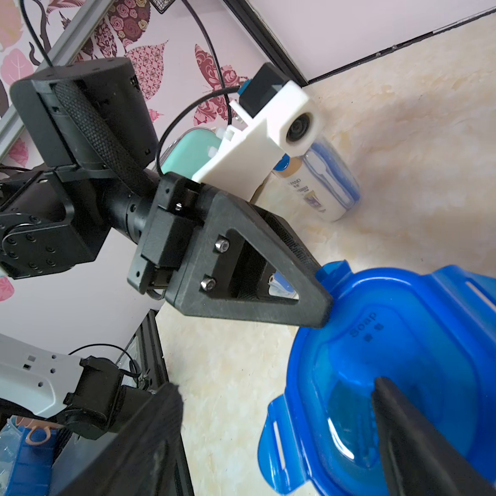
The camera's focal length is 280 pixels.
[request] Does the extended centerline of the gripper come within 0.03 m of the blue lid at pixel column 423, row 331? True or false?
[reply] False
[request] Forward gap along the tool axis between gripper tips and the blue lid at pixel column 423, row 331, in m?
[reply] 0.022
